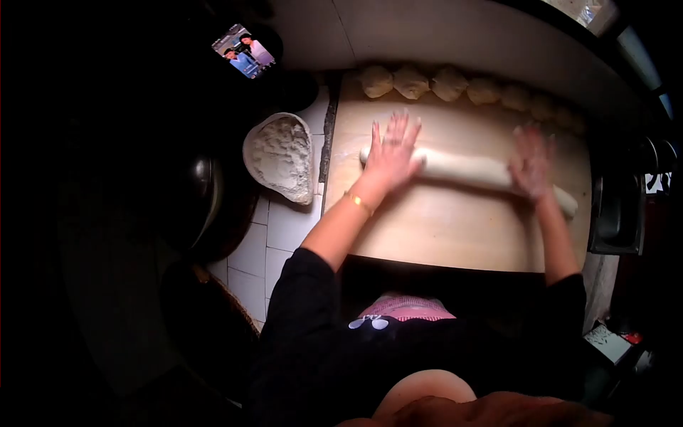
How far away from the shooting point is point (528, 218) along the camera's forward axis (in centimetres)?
40.1

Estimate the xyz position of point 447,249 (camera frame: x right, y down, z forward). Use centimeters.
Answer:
(21.4, 8.3, 46.1)

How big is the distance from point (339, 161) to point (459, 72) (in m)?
0.38

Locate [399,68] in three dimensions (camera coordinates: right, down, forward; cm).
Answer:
(11.1, -35.2, 44.3)

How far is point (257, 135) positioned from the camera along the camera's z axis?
45.7cm

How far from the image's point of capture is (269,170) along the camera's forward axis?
474 millimetres

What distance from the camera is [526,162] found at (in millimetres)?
331

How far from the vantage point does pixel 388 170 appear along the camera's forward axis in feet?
1.29

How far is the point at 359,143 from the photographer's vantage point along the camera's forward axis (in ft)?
1.60

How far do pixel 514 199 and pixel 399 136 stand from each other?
0.30m

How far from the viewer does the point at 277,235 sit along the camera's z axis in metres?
0.55

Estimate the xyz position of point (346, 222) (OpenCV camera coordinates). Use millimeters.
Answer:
(-12, 16, 357)

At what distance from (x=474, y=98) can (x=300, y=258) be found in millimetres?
524

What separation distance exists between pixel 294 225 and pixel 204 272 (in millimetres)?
359

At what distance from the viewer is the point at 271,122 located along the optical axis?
0.44 metres

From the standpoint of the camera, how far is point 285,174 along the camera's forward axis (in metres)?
0.48
